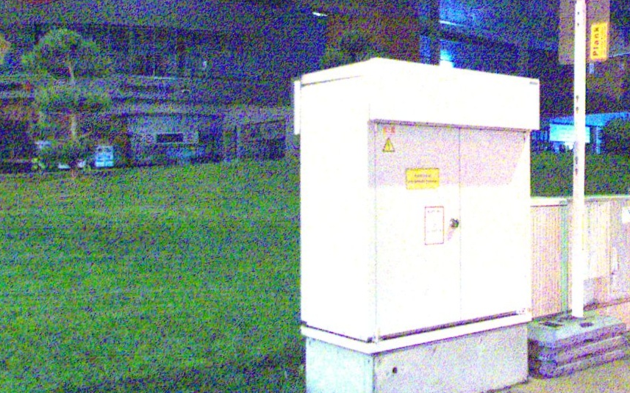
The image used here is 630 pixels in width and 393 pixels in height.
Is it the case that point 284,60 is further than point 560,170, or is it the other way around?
point 284,60

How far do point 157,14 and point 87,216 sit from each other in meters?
45.5

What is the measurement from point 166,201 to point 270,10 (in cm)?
4569

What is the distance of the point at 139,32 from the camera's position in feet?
193

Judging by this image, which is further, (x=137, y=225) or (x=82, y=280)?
(x=137, y=225)

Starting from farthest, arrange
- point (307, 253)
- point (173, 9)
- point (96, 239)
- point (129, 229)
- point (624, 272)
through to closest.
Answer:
point (173, 9), point (129, 229), point (96, 239), point (624, 272), point (307, 253)

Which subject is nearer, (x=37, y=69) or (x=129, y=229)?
(x=129, y=229)

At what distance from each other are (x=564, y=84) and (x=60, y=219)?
4740cm

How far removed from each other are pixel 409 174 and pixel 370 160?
0.26 meters

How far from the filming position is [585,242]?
16.7 ft

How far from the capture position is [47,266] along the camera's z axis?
6248 mm

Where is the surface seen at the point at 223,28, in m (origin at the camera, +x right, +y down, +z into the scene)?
(-6.15, -11.23, 52.20)

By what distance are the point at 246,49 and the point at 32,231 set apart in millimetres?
47033

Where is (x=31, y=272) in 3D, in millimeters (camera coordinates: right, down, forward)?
(-2094, 545, 6084)

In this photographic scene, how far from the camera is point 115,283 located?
6.10 metres

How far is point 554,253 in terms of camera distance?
5.25 meters

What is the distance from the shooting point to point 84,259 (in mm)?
6509

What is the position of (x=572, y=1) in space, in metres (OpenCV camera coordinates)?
(1.87, -1.37, 5.05)

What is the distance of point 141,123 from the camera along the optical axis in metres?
69.0

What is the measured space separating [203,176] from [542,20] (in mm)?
39509

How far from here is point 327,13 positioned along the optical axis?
4987 cm

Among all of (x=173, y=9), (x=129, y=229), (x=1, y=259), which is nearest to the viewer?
(x=1, y=259)

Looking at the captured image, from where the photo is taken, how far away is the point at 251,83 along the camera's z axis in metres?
53.1
